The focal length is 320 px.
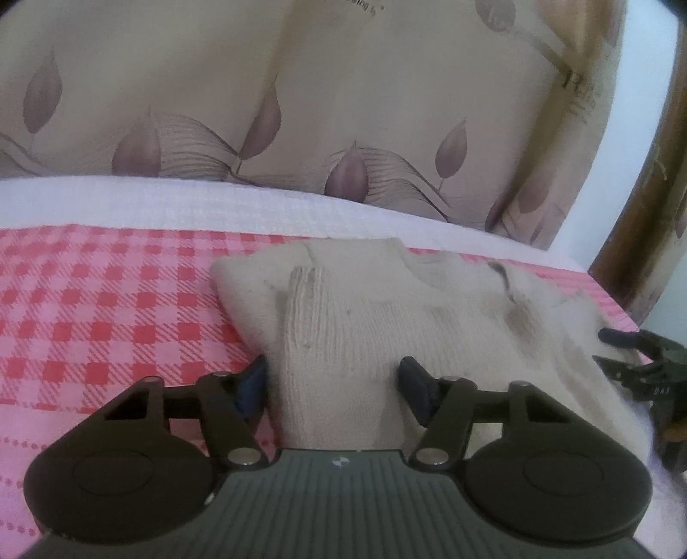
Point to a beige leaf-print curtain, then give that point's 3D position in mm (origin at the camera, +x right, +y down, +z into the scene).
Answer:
(300, 107), at (-37, -176, 285)

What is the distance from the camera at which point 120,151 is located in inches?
10.03

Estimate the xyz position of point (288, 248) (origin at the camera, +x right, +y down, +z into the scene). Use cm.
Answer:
(-3.4, -2.5, 21.8)

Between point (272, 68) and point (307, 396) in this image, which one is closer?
point (307, 396)

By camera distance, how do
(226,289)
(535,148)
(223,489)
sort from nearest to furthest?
(223,489) → (226,289) → (535,148)

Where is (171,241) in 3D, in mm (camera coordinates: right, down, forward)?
(-123, -32, 215)

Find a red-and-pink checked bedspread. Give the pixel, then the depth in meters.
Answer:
[107, 323], 0.140 meters

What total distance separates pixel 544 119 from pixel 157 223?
1.775 feet

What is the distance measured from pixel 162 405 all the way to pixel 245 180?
11.25 inches

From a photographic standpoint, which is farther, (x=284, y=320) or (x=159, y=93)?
(x=159, y=93)

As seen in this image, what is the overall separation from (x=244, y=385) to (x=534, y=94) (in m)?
0.530

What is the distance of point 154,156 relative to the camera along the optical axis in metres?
0.275

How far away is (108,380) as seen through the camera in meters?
0.117

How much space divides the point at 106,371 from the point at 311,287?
0.116m

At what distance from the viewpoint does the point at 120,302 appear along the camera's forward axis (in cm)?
15.4

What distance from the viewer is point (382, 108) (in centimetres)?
32.4

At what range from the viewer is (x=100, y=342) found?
129 mm

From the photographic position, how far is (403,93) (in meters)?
0.318

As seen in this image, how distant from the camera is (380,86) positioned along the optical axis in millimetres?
303
